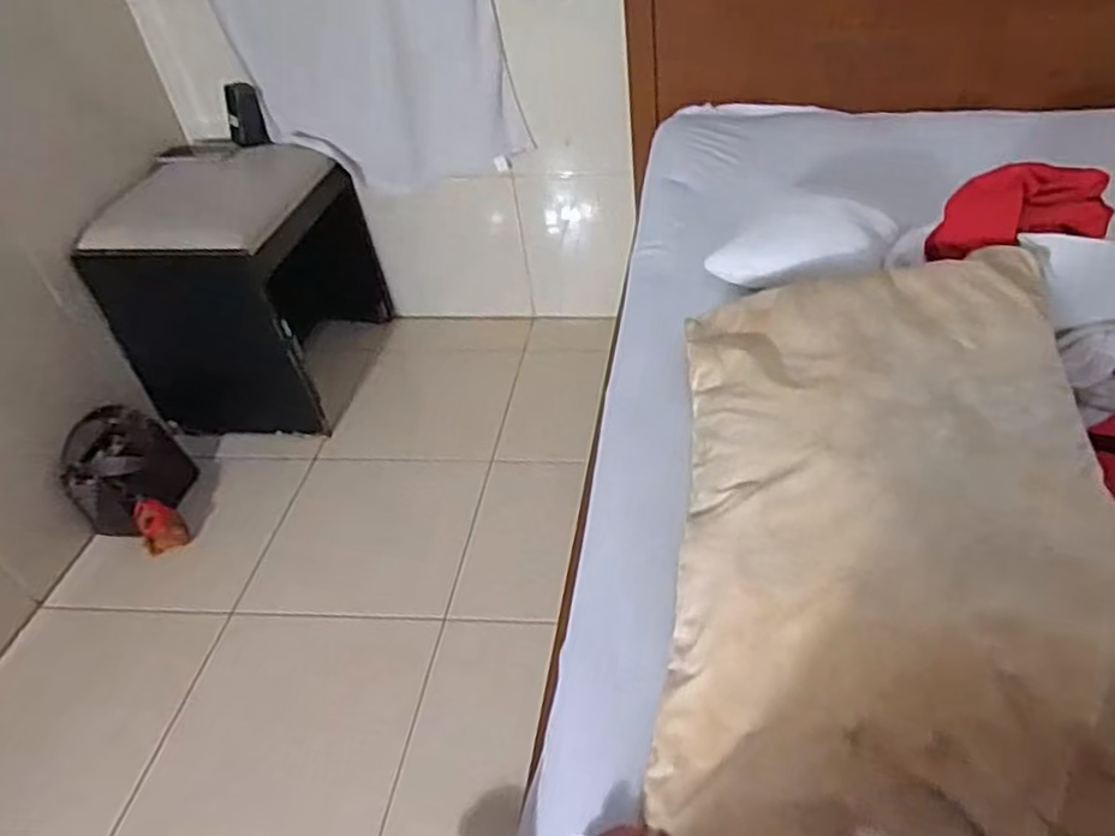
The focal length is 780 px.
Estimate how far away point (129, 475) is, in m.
1.577
